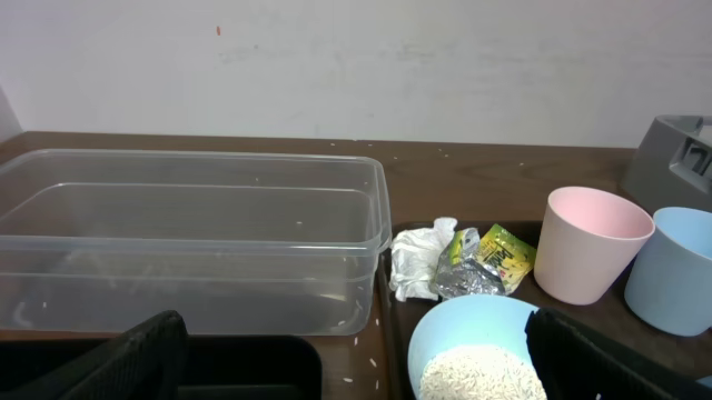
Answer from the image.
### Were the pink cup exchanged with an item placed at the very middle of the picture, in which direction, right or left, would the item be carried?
Right.

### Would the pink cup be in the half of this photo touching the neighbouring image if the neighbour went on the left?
No.

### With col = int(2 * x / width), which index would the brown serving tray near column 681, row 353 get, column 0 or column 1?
Column 1.

